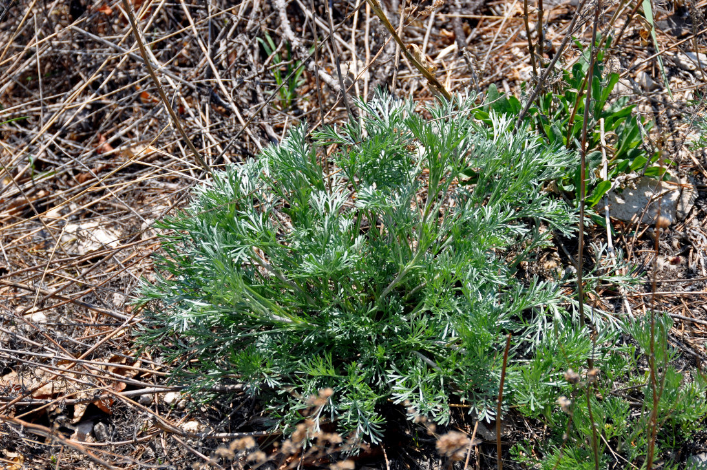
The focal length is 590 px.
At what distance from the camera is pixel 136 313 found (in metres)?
2.75

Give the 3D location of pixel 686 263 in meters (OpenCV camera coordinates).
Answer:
(1.62, 0.14, 2.90)

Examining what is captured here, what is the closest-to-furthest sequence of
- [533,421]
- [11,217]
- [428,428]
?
[428,428], [533,421], [11,217]

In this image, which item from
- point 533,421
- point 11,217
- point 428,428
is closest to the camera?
point 428,428

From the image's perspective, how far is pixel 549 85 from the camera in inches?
112

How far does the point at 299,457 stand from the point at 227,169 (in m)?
1.19

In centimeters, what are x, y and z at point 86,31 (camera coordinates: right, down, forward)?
(-196, -149, 431)

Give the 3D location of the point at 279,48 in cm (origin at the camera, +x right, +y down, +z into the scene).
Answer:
(-51, -129, 406)

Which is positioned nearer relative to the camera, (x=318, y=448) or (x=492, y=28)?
(x=318, y=448)

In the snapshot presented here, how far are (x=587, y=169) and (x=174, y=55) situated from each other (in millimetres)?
2970

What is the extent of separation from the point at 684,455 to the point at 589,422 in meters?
0.48

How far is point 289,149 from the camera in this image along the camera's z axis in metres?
2.43

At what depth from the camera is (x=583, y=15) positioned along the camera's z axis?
2.64m

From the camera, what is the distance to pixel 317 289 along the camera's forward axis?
95.6 inches

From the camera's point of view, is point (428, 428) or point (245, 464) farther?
point (245, 464)

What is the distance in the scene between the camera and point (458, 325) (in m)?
2.06

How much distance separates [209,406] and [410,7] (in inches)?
83.1

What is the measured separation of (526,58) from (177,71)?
7.94ft

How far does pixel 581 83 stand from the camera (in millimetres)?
2939

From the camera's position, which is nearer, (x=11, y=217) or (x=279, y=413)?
(x=279, y=413)

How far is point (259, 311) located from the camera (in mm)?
2117

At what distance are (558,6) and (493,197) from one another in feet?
7.76

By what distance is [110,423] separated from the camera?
8.84 feet
